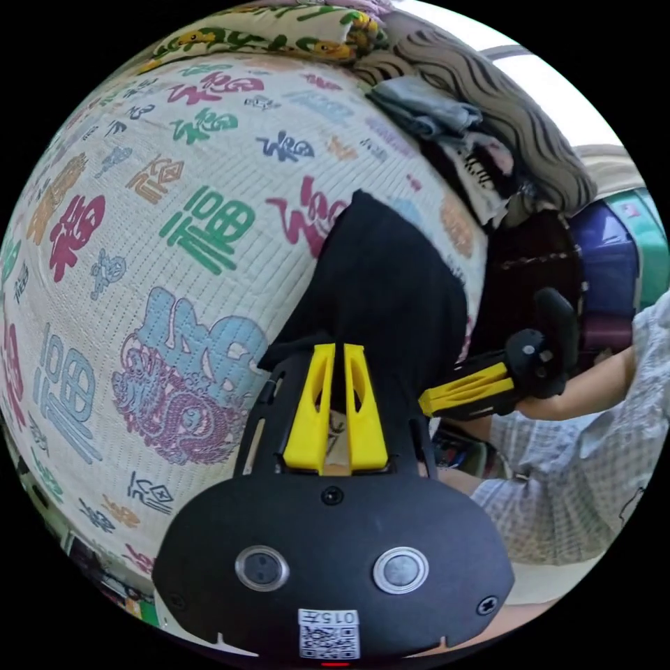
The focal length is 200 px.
### For the point at (213, 382) and the point at (456, 204), which is farther from the camera?
the point at (456, 204)

### At what distance from the camera does the point at (227, 438) appear?
17 cm

### How much distance separates the camera from the point at (217, 223)?
16 cm

### Give me the depth of the point at (241, 182).
16 cm

### Estimate, in the real 3D scene, the distance from the point at (288, 191) to the point at (227, 438).
28 cm

### So how far away from us is the point at (179, 430) in this picture?
14 cm

### Give me the depth of the point at (288, 191).
19 cm

